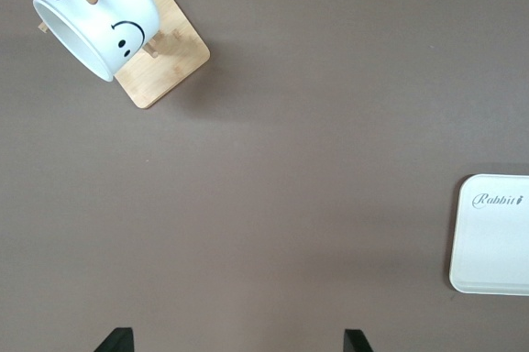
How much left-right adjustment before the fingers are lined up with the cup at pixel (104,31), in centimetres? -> left: 14.2 centimetres
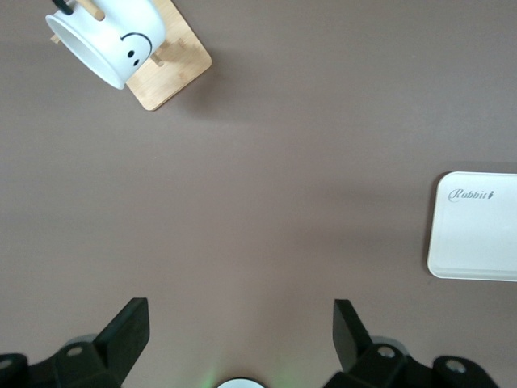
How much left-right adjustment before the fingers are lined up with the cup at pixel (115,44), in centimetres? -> left: 14.1 centimetres
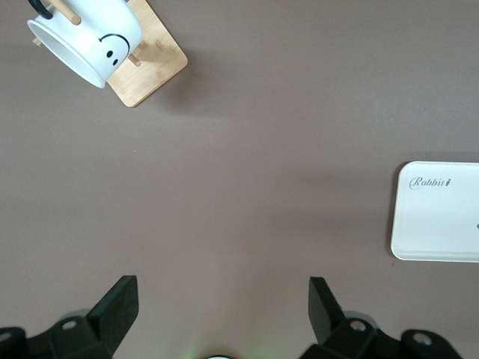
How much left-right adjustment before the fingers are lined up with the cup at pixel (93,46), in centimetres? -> left: 15.3 centimetres
